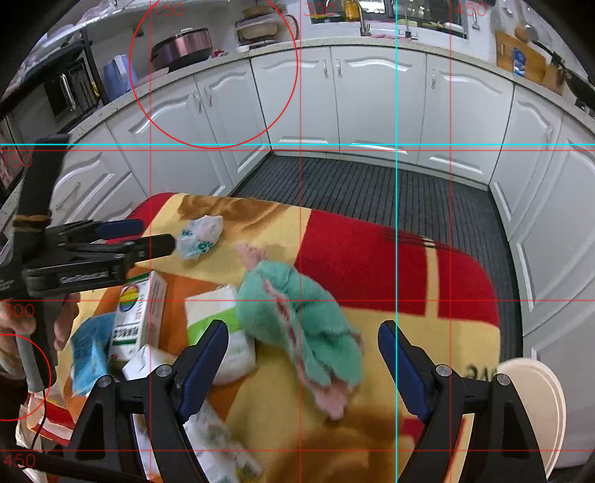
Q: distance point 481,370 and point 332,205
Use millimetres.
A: My estimate is 982 mm.
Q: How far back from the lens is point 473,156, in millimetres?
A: The depth is 861 mm.
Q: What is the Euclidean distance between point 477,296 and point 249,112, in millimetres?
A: Straight line: 1324 mm.
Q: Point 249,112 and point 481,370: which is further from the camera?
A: Point 249,112 is more distant.
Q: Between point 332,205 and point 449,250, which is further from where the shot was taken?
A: Looks like point 332,205.
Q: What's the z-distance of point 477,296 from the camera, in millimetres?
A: That's 168 mm.
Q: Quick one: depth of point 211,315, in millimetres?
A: 177 mm from the camera.
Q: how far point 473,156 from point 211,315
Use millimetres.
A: Close to 1365 mm.
